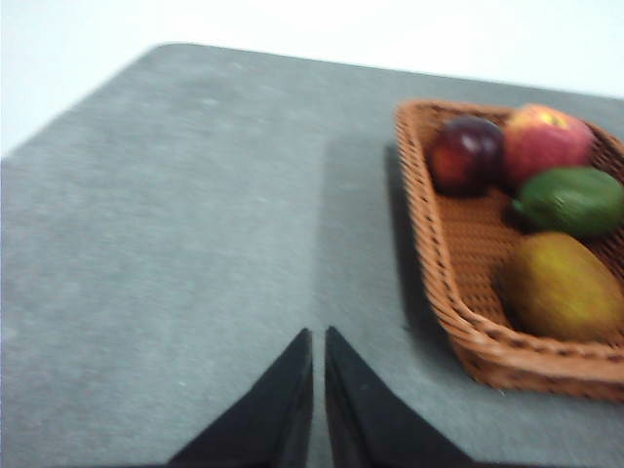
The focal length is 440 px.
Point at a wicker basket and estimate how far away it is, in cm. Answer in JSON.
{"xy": [439, 283], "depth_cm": 22.2}
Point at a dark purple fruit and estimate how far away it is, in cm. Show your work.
Location: (467, 155)
Opposite edges: (464, 115), (464, 196)
Size in the image = 196 - 115 = 81 px
Physical size ≈ 6.7 cm
Distance = focal length × physical size / size in the image = 440 × 6.7 / 81 = 36.4 cm
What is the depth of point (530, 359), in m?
0.19
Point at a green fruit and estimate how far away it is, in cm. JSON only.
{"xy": [574, 200], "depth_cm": 31.5}
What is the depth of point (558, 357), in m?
0.19
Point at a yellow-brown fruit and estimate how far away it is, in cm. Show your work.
Location: (561, 285)
Opposite edges: (527, 330), (597, 260)
Size in the image = √((597 - 527)² + (330 - 260)²) = 99 px
Physical size ≈ 5.7 cm
Distance = focal length × physical size / size in the image = 440 × 5.7 / 99 = 25.3 cm
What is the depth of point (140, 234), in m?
0.32
